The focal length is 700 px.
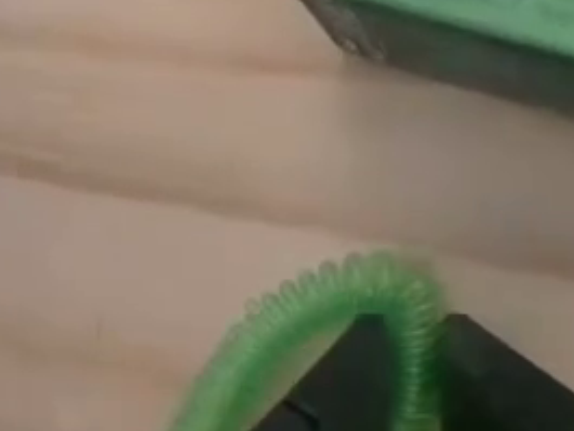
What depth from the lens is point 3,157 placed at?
13.9 centimetres

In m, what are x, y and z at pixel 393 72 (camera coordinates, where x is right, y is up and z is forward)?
(0.018, 0.023, 0.114)

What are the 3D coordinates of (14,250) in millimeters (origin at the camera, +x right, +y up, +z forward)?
(-50, -6, 135)

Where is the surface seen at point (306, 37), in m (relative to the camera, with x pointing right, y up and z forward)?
(0.004, 0.030, 0.121)

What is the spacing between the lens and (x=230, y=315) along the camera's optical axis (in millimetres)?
118

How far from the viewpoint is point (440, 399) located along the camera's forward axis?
0.099 m

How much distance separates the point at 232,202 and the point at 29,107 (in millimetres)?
47

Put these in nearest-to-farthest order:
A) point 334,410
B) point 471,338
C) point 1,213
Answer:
point 334,410, point 471,338, point 1,213

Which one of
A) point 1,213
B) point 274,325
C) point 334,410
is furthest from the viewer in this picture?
point 1,213

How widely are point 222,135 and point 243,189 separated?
11mm

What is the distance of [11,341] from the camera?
133mm

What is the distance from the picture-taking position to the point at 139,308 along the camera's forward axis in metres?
0.125

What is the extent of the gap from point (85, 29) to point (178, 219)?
0.042 metres

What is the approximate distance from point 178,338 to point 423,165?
0.050 meters

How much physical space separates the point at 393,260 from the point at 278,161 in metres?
0.026

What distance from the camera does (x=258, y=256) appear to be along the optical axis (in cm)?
11.8

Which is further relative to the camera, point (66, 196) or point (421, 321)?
point (66, 196)

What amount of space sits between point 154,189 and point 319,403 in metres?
0.064

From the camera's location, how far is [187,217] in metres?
0.124

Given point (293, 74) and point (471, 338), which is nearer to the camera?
point (471, 338)

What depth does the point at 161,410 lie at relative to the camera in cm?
12.1

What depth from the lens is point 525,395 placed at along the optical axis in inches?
2.96

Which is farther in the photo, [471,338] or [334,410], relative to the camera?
[471,338]
